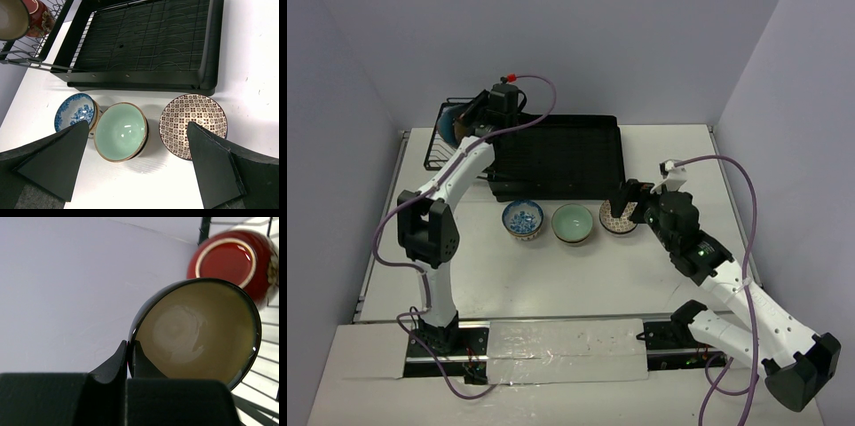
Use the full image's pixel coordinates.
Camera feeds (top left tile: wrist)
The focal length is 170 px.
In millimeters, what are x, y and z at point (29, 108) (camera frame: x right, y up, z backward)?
(-403, -14, -633)

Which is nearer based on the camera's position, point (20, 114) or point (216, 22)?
point (216, 22)

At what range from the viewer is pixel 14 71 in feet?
2.423

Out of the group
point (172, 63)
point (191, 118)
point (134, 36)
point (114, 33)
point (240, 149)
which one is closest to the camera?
point (240, 149)

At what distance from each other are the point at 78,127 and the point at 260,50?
41.5cm

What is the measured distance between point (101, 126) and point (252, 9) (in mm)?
459

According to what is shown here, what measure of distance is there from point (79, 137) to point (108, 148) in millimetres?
243

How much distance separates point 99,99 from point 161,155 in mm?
246

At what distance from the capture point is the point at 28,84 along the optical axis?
0.696 metres

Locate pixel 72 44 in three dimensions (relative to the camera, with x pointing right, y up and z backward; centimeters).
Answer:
(-20.9, 18.6, -54.0)

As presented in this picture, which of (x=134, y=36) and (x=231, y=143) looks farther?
(x=134, y=36)

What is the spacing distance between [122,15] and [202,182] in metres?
0.578

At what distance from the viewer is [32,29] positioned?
50.2cm

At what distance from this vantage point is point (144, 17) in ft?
1.702

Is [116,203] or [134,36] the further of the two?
[134,36]

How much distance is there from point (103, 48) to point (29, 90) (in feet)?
1.195

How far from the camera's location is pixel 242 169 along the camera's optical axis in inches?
2.55

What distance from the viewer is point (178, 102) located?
1.080ft

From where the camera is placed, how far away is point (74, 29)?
21.38 inches

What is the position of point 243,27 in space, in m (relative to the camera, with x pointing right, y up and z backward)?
(0.251, 0.186, -0.406)

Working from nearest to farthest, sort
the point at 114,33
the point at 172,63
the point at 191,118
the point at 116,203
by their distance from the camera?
1. the point at 191,118
2. the point at 116,203
3. the point at 172,63
4. the point at 114,33

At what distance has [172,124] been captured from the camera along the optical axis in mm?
348

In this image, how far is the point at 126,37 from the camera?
1.716ft
